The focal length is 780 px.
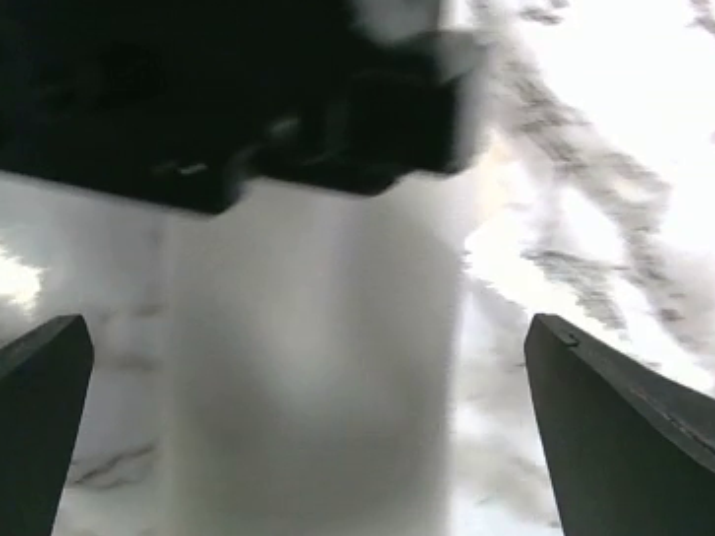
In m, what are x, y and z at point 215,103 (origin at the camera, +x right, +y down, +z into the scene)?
(-0.010, -0.012, 0.056)

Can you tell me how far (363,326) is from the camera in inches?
7.06

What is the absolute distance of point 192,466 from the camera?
0.587ft

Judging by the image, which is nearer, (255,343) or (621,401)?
(621,401)

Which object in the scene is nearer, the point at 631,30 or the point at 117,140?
the point at 117,140

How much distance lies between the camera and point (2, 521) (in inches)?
4.34

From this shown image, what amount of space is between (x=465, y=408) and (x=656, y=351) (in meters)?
0.050

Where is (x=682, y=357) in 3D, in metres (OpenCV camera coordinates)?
(0.081, 0.022, 0.196)

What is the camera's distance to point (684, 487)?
0.085 m

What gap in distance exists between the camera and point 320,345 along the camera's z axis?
17.9 centimetres

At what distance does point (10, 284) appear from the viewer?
0.163 metres

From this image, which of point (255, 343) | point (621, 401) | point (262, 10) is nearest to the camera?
point (262, 10)

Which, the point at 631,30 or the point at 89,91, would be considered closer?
the point at 89,91

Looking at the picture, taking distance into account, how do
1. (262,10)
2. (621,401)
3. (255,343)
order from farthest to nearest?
(255,343) > (621,401) > (262,10)

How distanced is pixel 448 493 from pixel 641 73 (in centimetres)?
11.0

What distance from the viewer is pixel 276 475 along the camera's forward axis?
183mm

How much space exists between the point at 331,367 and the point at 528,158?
0.217 feet

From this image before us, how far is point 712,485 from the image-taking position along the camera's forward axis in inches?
3.08

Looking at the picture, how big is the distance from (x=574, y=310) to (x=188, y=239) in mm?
93

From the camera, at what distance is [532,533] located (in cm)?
19.8

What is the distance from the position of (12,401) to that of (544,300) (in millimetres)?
121

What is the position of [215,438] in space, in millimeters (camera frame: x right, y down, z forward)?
(-33, 39, 179)

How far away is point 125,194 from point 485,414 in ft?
0.459
